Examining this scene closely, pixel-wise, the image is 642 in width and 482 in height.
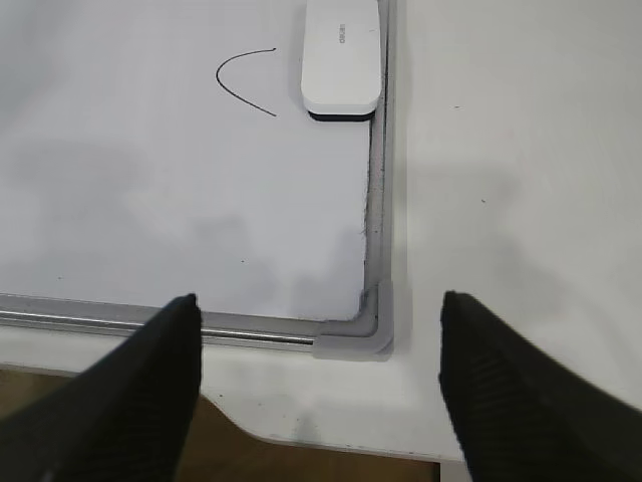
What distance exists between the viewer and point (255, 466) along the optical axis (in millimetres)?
280

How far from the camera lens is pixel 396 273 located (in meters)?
0.34

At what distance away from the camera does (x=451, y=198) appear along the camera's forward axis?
1.238 feet

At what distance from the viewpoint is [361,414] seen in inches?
11.68

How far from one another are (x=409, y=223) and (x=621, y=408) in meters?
0.29

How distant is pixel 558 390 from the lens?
7.8 centimetres

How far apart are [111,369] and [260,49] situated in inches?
15.73

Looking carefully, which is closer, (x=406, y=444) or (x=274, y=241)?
(x=406, y=444)

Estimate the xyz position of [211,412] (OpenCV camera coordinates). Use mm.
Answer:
(-67, 112, 294)

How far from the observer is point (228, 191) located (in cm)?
36.6

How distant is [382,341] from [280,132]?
187 millimetres

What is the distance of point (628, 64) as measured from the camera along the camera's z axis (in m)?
0.46

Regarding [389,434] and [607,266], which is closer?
[389,434]

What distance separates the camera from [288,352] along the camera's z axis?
0.31 meters

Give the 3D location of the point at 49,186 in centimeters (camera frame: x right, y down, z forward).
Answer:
(-20.0, -2.7, 36.3)

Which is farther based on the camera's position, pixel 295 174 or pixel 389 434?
pixel 295 174

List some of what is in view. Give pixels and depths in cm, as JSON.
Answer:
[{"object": "eraser", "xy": [343, 55], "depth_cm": 43.2}]

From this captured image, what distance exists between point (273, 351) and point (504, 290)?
16.2cm
